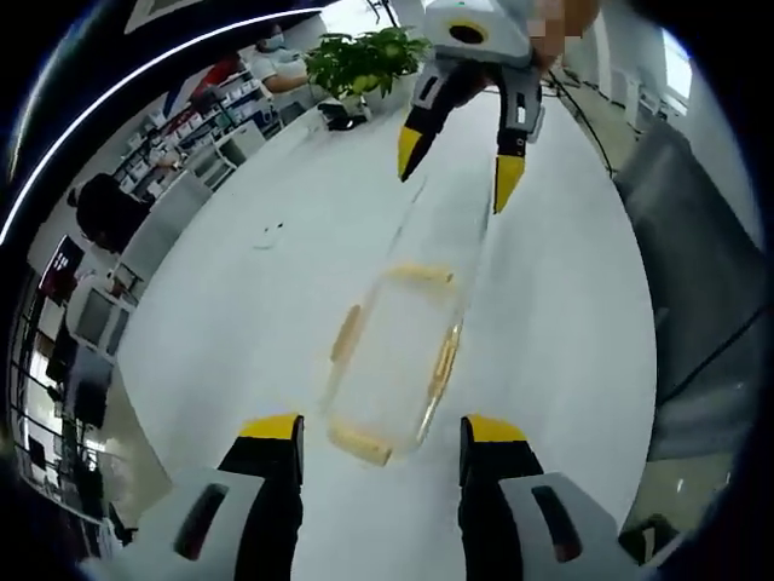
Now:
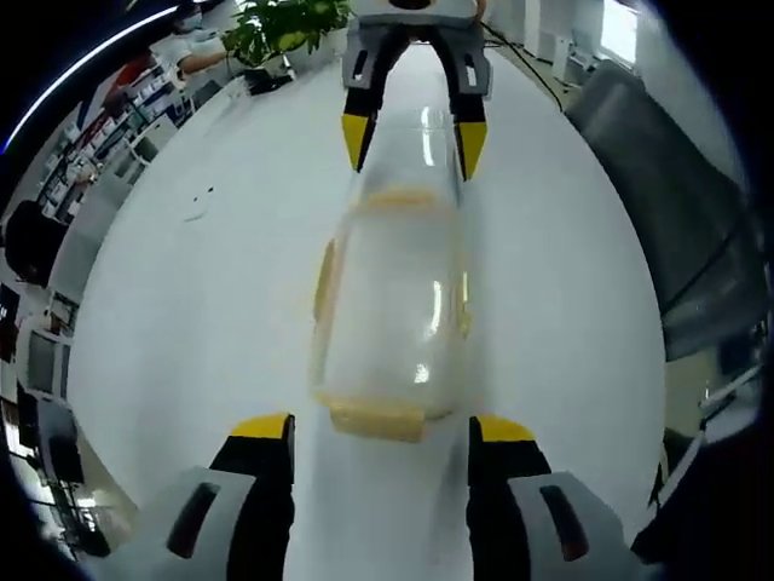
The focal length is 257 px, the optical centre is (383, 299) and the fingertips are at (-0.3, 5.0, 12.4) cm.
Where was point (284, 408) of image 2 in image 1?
[296, 410]
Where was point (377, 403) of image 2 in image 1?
[364, 434]
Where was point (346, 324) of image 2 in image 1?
[355, 372]
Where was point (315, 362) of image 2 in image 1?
[327, 395]
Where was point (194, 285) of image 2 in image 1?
[252, 306]
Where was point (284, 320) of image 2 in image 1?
[313, 356]
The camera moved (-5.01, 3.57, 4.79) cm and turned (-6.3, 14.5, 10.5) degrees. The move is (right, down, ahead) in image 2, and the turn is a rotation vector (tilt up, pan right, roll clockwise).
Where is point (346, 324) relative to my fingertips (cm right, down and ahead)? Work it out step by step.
In image 1: (355, 372)
Lens distortion: small
Without the rotation = (355, 372) rotated by (6.3, -14.5, -10.5) degrees = (300, 355)
Shift in x = 300 - 346 = -46 px
Pixels from centre = 300 - 383 = -83 px
Depth = (focal length * move right - pixels from centre * move ahead) / shift = (257 * (-5.01) - (-83) * 4.79) / (-46) = (-1287.57 - (-397.57)) / (-46) = -890 / (-46) = 19.3 cm
Right of the camera = (x - centre x) * depth / focal length = (346 - 383) * 19.3 / 257 = -2.8 cm
Down from the camera = (y - centre y) * depth / focal length = (324 - 299) * 19.3 / 257 = 1.9 cm
Offset = (right, down, depth) - fingertips = (-2.8, 1.9, 19.3) - (-0.3, 5.0, 12.4) = (-2.5, -3.1, 6.9) cm
Would the fingertips close on that exact spot? no
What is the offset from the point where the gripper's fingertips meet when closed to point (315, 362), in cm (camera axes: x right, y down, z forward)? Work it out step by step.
In image 1: (327, 395)
Lens distortion: small
Without the rotation = (327, 395) rotated by (6.3, -14.5, -10.5) degrees = (275, 385)
Shift in x = 275 - 315 = -40 px
Pixels from centre = 275 - 383 = -108 px
Depth = (focal length * move right - pixels from centre * move ahead) / shift = (257 * (-5.01) - (-108) * 4.79) / (-40) = (-1287.57 - (-517.32)) / (-40) = -770.25 / (-40) = 19.3 cm
Right of the camera ≈ -5.4 cm
Down from the camera ≈ 5.0 cm
Offset = (right, down, depth) - fingertips = (-5.4, 5.0, 19.3) - (-0.3, 5.0, 12.4) = (-5.1, 0.0, 6.9) cm
Would the fingertips close on that exact spot? no
